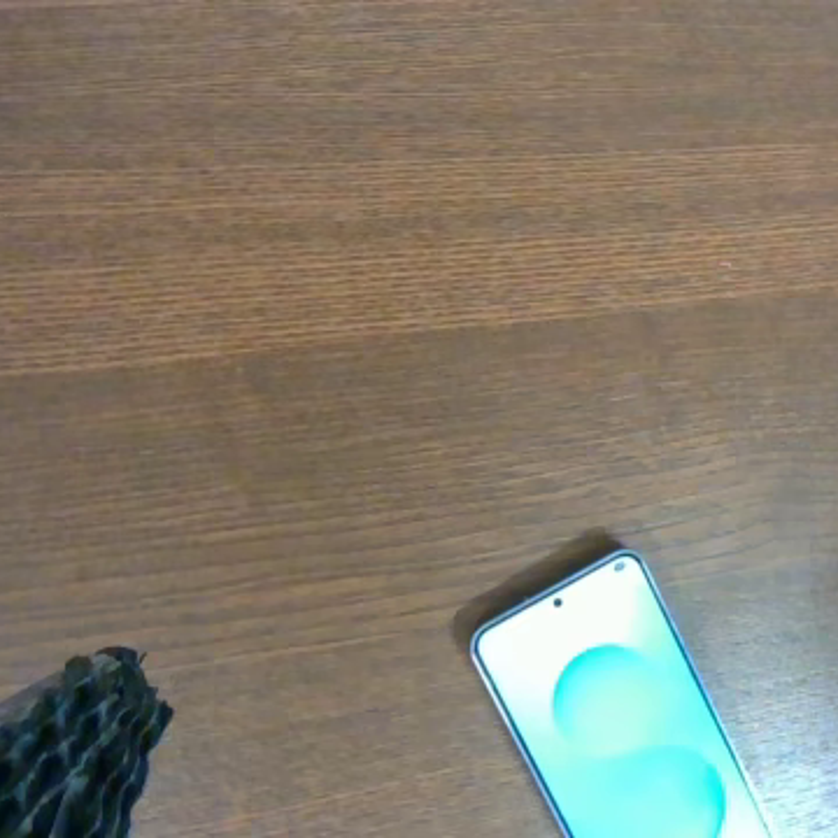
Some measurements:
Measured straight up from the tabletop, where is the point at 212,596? 0.0cm
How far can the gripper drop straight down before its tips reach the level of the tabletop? 17.5cm
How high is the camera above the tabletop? 26.8cm
